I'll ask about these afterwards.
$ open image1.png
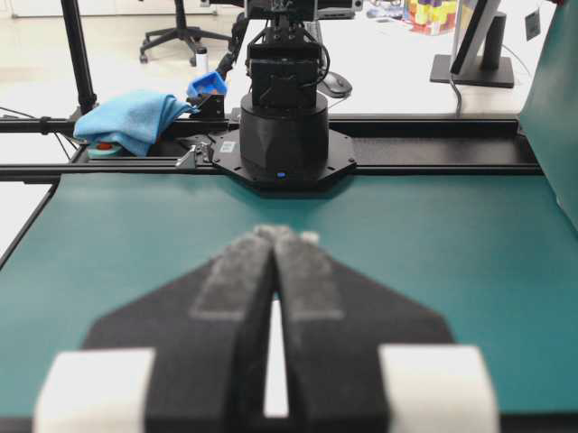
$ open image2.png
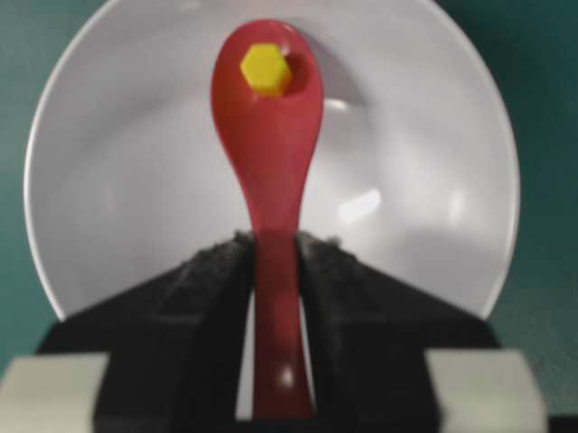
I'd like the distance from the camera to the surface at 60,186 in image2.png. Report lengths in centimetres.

20.3cm.

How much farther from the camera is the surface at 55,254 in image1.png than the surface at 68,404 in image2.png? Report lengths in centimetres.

51.8cm.

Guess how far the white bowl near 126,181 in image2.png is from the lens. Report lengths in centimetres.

22.5cm.

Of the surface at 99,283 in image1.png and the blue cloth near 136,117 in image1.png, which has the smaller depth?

The surface at 99,283 in image1.png.

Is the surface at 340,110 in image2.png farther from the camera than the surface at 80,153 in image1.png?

No.

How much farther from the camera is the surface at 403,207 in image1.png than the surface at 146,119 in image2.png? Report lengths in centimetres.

45.8cm.

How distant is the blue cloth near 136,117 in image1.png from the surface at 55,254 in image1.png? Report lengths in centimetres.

27.0cm.

